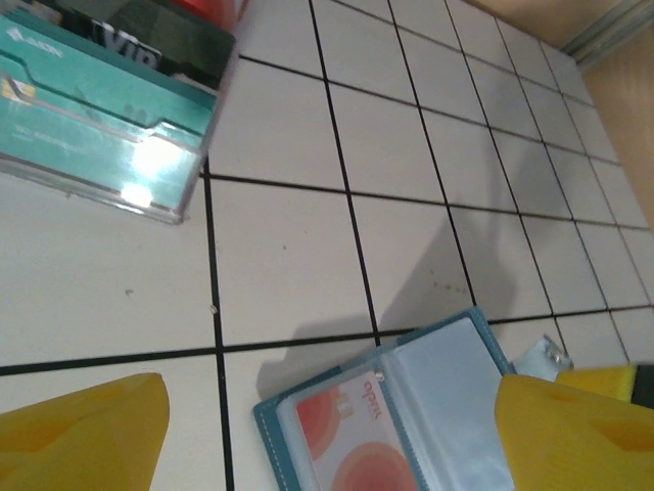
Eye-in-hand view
Which vertical direction in the image should the gripper move in to line up with the teal credit card near x=100, y=130? Return JSON.
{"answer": "up"}

In the wrist camera image, does the salmon-red credit card near x=345, y=421 need to be moved right or left to be at the teal credit card near x=100, y=130? Return JSON.
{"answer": "left"}

To get the card holder near x=451, y=442 over to the salmon-red credit card near x=345, y=421, would it have to go right or left in the image? Return JSON.
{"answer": "left"}

To head to the card holder near x=451, y=442, should the teal credit card near x=100, y=130 move down or up in the image? Return JSON.
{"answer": "down"}

As the frame is displayed, does the salmon-red credit card near x=345, y=421 sit down or up from the teal credit card near x=100, y=130? Return JSON.
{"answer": "down"}

